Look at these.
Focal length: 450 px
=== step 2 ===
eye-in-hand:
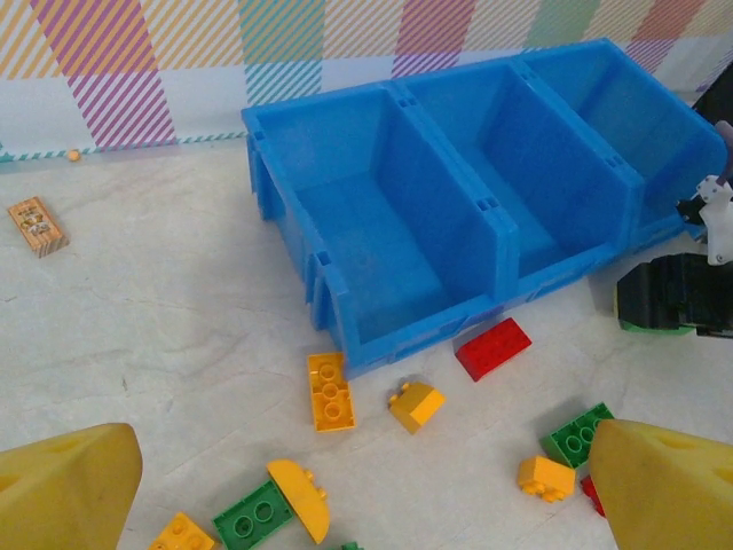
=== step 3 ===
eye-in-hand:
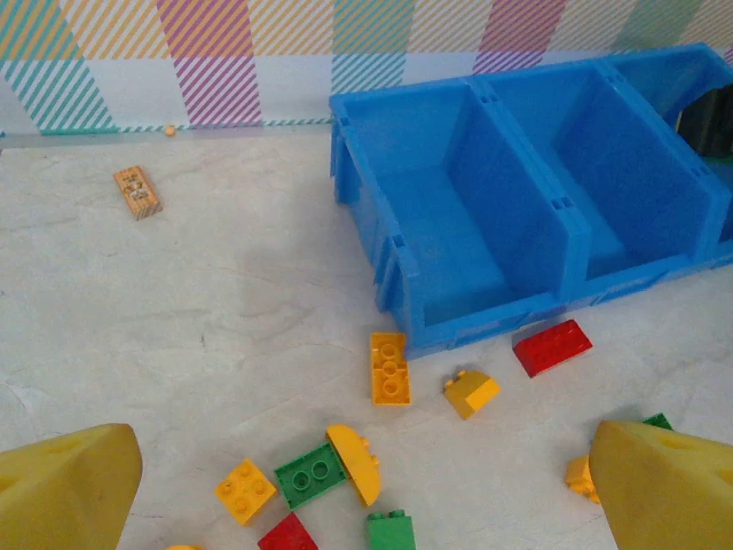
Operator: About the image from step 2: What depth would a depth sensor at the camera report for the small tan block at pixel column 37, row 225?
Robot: It's 418 mm away.
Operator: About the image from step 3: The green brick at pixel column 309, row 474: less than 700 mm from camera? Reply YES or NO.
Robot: YES.
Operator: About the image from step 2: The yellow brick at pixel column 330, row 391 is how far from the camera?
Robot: 369 mm.
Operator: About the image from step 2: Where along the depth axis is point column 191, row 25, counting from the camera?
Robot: Looks like 435 mm.
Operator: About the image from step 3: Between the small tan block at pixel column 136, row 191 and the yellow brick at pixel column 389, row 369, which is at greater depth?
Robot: The small tan block is farther.
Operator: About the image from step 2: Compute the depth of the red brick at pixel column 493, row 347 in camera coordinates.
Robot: Estimated at 406 mm.
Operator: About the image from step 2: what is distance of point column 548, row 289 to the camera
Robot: 432 mm, roughly.
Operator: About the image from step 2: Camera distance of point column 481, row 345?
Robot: The depth is 406 mm.
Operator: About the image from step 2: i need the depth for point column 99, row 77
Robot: About 449 mm.
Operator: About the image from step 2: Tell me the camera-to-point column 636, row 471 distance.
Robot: Maybe 79 mm.
